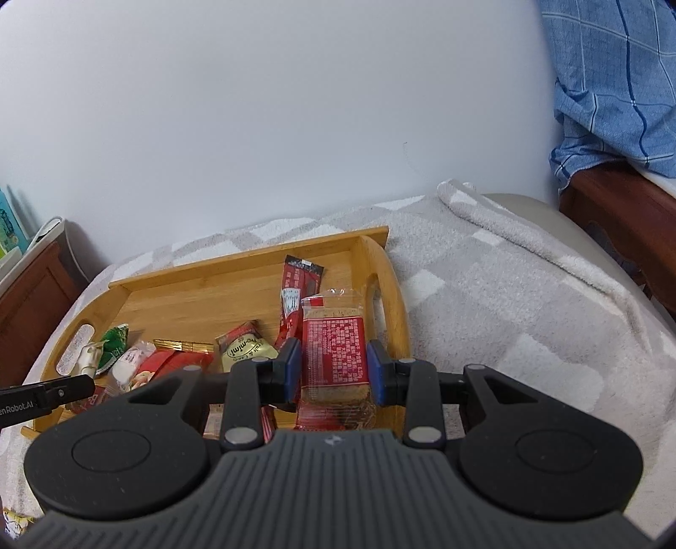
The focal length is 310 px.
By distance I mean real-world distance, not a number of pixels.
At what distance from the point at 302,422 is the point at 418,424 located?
0.11 meters

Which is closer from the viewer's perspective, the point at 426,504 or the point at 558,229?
the point at 426,504

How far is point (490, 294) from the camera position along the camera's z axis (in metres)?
0.25

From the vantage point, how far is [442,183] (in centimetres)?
42.6

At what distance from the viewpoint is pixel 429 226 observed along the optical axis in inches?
14.53

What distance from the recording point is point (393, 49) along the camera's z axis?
35.9 centimetres

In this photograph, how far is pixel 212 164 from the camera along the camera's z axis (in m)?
0.47

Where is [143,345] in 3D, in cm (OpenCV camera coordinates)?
(-17.5, 7.1, 24.3)

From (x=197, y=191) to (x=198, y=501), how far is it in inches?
20.98

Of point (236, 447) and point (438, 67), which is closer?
point (236, 447)

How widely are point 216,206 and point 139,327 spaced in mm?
275

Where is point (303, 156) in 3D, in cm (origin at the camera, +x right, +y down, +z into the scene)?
(-4.9, -17.2, 46.2)

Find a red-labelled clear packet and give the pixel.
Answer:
(333, 350)

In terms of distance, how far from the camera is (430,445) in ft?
0.18

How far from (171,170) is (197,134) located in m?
0.08

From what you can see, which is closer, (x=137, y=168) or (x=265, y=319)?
(x=265, y=319)

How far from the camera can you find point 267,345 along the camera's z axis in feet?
0.71

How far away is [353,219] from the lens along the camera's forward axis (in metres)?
0.44
